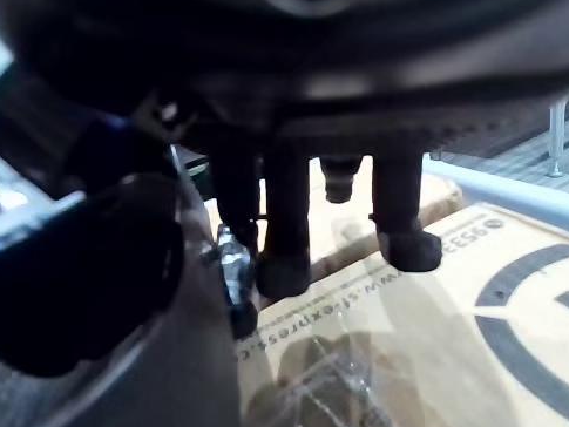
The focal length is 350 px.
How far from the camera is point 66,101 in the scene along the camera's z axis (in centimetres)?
5.4

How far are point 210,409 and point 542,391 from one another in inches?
3.59

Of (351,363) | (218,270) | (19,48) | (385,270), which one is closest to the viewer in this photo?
(19,48)

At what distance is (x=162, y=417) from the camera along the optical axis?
2.88 inches

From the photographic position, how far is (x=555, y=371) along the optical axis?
10.0 centimetres

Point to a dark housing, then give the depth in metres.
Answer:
[133, 418], 0.069 metres

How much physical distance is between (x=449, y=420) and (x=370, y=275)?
0.071m

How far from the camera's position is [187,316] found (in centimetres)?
7.1

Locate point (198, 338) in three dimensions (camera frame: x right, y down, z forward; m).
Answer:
(-0.018, 0.027, 0.075)

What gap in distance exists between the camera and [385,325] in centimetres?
13.3

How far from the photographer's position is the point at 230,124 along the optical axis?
6.2cm

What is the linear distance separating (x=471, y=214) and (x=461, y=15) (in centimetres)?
15.4

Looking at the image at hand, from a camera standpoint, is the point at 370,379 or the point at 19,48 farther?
the point at 370,379

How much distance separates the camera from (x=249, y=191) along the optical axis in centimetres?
10.3

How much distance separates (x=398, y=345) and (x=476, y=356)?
24 millimetres

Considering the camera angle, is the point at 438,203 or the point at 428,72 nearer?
the point at 428,72

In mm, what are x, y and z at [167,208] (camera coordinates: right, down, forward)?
(-20, -1, 61)

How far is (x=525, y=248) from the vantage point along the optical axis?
0.488 feet
